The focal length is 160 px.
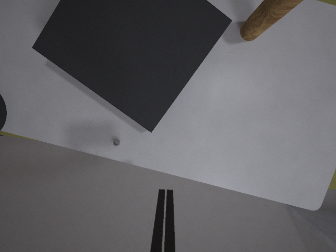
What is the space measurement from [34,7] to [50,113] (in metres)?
0.152

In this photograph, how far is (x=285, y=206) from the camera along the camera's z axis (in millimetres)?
1238

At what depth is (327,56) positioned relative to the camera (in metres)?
0.238

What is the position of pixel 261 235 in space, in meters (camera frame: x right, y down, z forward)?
(0.724, 0.851, 1.266)

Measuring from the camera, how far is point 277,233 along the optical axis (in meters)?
1.263

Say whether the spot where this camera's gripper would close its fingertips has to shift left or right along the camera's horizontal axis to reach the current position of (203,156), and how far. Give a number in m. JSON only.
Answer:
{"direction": "right", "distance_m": 0.058}

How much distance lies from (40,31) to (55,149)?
1.198 m

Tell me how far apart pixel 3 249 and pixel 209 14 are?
81.16 inches

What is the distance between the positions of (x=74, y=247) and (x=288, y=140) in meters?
1.671

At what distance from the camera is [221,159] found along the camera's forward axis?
0.256 metres

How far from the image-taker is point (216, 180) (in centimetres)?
26.0

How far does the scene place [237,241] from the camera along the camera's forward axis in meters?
1.272

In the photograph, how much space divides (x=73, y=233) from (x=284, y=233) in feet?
5.386

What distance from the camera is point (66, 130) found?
0.252m

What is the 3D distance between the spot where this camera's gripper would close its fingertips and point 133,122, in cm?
16.2

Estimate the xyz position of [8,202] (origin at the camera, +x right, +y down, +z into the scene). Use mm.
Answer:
(-1219, 585, 1246)

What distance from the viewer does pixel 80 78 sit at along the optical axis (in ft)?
0.612

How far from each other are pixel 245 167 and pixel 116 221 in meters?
1.316

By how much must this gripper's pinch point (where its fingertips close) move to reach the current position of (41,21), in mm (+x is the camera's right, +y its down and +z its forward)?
(-181, -199, 128)

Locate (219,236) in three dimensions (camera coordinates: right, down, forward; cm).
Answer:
(40.3, 85.6, 126.8)

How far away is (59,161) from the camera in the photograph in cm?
120.9
